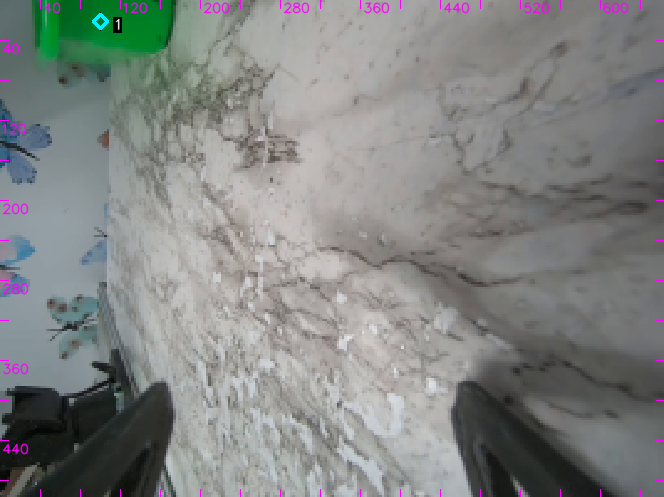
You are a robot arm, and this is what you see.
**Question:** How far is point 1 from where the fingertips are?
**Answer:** Around 318 millimeters

